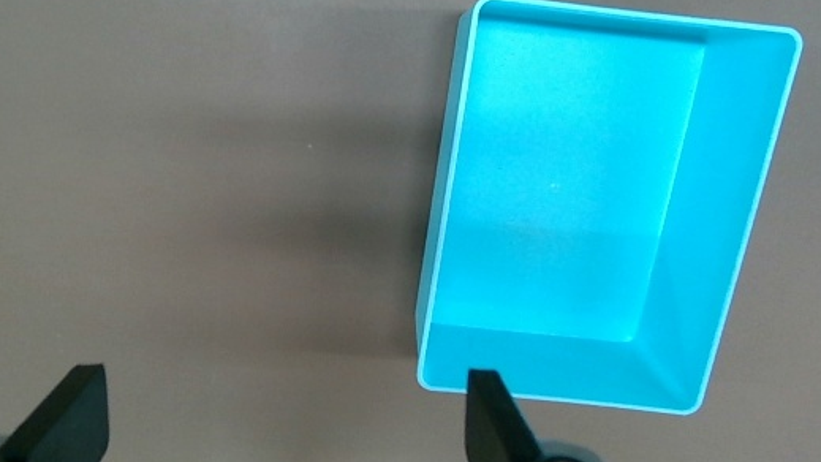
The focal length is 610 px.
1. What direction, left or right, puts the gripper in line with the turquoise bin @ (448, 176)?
To line up with the turquoise bin @ (448, 176), the gripper must shift right.
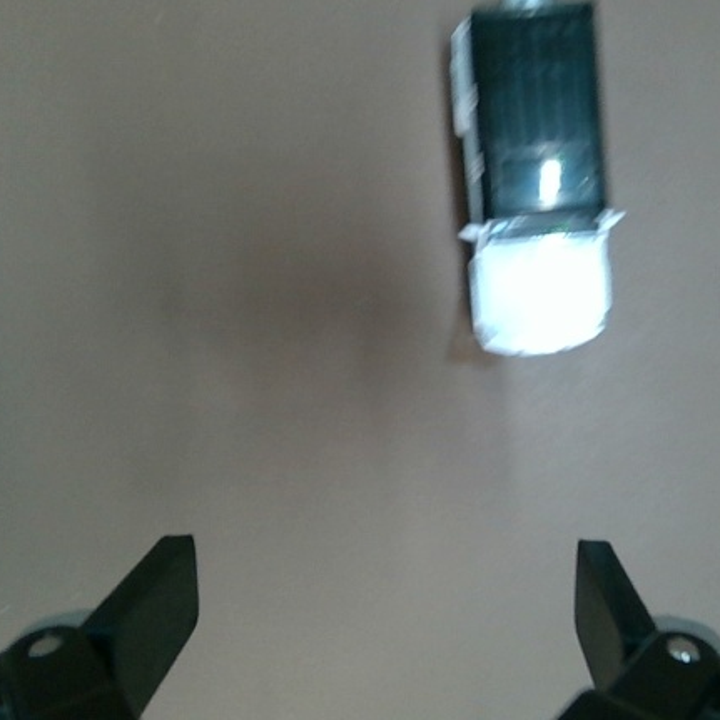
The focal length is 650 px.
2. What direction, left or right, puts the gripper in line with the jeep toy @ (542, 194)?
To line up with the jeep toy @ (542, 194), the gripper must shift right.
